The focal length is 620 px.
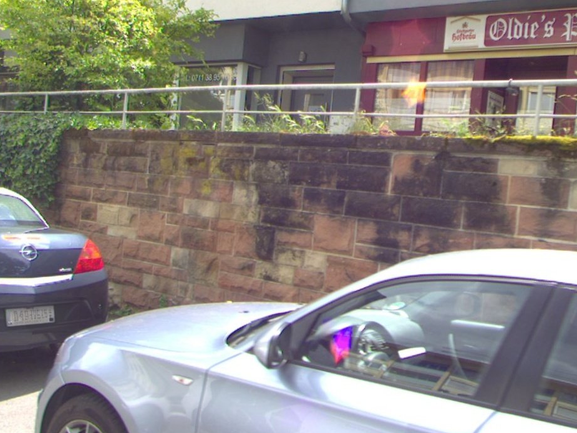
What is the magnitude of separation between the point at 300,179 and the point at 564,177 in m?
2.18

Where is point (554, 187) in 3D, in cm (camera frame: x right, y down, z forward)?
(180, -19, 399)

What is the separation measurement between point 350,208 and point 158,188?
2348 millimetres

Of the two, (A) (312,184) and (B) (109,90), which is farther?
(B) (109,90)

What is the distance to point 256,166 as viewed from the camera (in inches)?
223

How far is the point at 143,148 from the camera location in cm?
660

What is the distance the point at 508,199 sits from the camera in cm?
419

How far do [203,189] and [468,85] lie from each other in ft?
8.88

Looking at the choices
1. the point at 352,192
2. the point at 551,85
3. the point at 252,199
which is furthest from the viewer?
the point at 252,199

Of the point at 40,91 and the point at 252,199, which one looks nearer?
the point at 252,199

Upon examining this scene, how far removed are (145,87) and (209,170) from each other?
2748mm

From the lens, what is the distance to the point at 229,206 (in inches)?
230

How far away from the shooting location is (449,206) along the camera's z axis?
4.43 m

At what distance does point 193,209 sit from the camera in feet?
20.1

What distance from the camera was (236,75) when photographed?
39.1 ft

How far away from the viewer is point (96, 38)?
818 centimetres

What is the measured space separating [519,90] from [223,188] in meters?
2.82

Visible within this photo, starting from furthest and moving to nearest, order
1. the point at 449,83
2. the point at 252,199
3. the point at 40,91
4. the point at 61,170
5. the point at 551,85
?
the point at 40,91, the point at 61,170, the point at 252,199, the point at 449,83, the point at 551,85

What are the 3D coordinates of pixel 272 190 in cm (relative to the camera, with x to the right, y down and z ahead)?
(-12, -22, 544)

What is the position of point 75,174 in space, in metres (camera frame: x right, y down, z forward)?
(-2.40, -0.46, 7.32)

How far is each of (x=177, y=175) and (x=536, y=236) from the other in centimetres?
361

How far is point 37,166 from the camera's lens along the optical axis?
7.34 m

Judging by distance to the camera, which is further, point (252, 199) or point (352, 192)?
point (252, 199)
